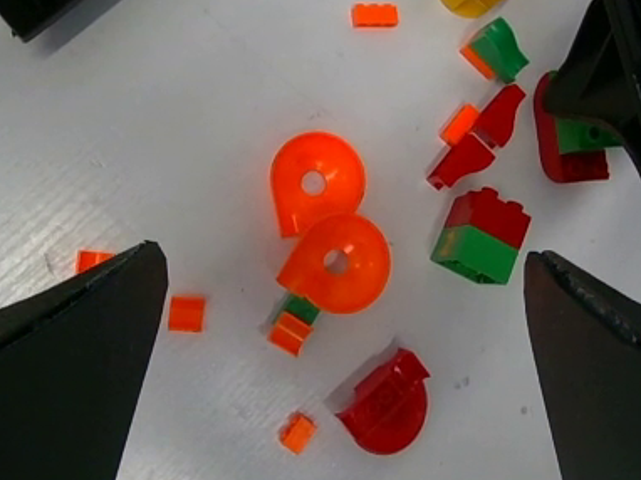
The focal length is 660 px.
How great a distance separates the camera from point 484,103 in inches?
14.32

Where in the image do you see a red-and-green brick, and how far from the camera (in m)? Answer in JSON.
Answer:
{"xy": [482, 234], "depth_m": 0.326}

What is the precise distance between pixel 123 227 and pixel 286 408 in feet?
0.38

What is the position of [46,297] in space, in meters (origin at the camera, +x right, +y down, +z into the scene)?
(-0.045, 0.009, 0.113)

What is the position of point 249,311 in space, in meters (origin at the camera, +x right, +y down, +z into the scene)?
(-0.034, 0.034, 0.328)

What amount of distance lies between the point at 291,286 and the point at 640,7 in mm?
194

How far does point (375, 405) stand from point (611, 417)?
0.23m

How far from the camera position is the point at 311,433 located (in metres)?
0.33

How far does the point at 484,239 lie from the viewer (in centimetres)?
32.6

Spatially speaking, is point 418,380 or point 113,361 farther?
point 418,380

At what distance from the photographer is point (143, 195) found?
319mm

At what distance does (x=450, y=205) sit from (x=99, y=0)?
0.678 ft

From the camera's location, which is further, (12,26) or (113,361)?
(12,26)

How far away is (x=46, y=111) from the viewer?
31.0cm

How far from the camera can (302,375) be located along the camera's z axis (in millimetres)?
333

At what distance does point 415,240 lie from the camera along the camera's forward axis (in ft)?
1.15

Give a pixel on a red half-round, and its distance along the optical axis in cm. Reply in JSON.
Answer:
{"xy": [388, 401], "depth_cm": 32.5}

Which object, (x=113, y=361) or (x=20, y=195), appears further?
(x=20, y=195)

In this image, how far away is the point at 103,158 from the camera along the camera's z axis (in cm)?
31.5
